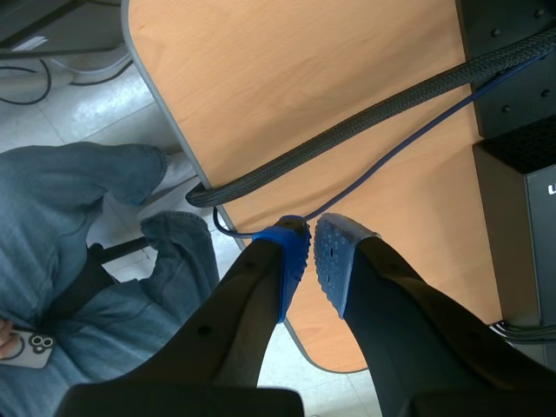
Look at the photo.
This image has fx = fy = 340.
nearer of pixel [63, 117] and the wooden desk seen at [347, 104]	The wooden desk seen at [347, 104].
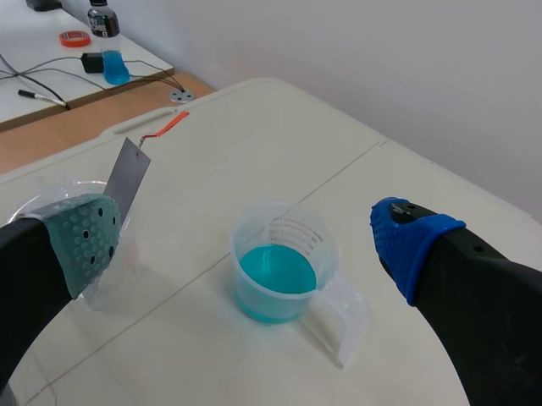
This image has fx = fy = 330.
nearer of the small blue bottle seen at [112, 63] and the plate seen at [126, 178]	The plate.
